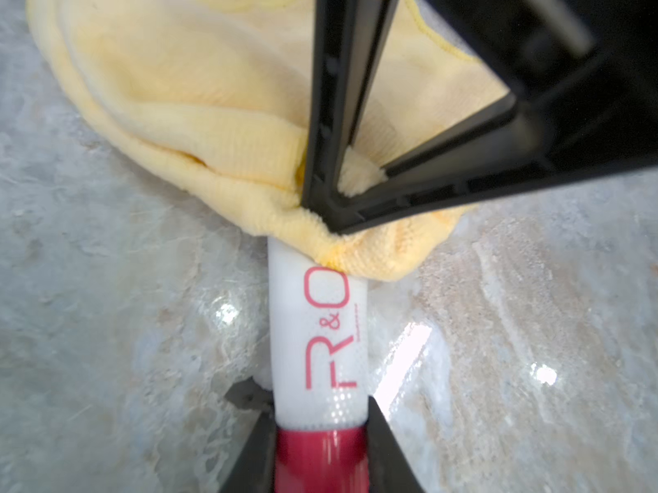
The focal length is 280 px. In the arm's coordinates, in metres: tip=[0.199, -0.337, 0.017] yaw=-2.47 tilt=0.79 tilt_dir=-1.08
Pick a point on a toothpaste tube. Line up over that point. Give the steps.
Toothpaste tube: pixel (317, 337)
Going straight down, the gripper lands at: (323, 404)
Error right in the picture ≈ -0.007 m
Error up in the picture ≈ 0.021 m
Picture right, in the arm's axes = (cos(yaw), sin(yaw)) = (cos(-2.47), sin(-2.47)) = (-0.783, -0.622)
Picture up, in the arm's axes = (-sin(yaw), cos(yaw)) = (0.622, -0.783)
Move = error right * picture right + error up * picture up = -0.007 * (-0.783, -0.622) + 0.021 * (0.622, -0.783) = (0.019, -0.012) m
New position = tip + move = (0.199, -0.337) + (0.019, -0.012) = (0.218, -0.349) m
Distance to move = sqrt(0.019^2 + (-0.012)^2) = 0.022 m
Lined up to begin with (within 0.02 m)? 0.022 >= 0.02, so no
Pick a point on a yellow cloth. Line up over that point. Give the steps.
Yellow cloth: pixel (198, 98)
Going straight down, the gripper lands at: (323, 404)
Error right in the picture ≈ -0.047 m
Error up in the picture ≈ 0.092 m
Picture right, in the arm's axes = (cos(yaw), sin(yaw)) = (cos(-2.47), sin(-2.47)) = (-0.783, -0.622)
Picture up, in the arm's axes = (-sin(yaw), cos(yaw)) = (0.622, -0.783)
Move = error right * picture right + error up * picture up = -0.047 * (-0.783, -0.622) + 0.092 * (0.622, -0.783) = (0.094, -0.043) m
New position = tip + move = (0.199, -0.337) + (0.094, -0.043) = (0.293, -0.380) m
Distance to move = sqrt(0.094^2 + (-0.043)^2) = 0.103 m
Lined up to begin with (within 0.02 m)? 0.103 >= 0.02, so no
